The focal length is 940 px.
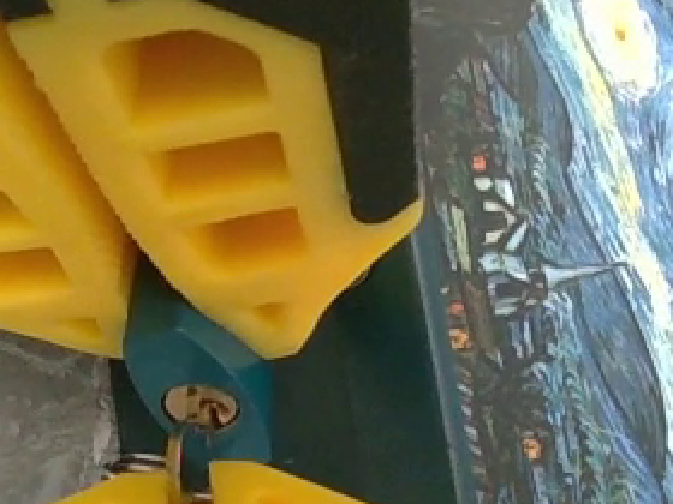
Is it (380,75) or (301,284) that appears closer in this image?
(380,75)

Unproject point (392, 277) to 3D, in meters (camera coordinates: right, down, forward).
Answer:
(0.006, 0.003, 0.112)

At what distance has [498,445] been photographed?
11.6 centimetres

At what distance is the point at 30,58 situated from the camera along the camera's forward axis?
5.8 cm

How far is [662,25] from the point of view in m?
0.17

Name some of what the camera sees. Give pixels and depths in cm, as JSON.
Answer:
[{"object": "padlock", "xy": [181, 390], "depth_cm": 10.1}]

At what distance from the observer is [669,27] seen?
0.17m

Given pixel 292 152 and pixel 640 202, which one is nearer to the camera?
pixel 292 152

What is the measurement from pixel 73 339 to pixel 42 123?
0.124 feet

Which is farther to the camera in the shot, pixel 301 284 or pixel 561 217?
pixel 561 217

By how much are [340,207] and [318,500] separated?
26mm

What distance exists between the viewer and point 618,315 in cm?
14.2

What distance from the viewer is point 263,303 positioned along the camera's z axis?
0.10 metres

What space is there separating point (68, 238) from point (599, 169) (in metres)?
0.09

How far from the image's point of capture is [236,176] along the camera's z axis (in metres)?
0.08

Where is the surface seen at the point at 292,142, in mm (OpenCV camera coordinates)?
(-3, -8, 70)

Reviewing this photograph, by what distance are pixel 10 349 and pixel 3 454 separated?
17 millimetres

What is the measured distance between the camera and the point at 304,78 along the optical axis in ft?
0.21
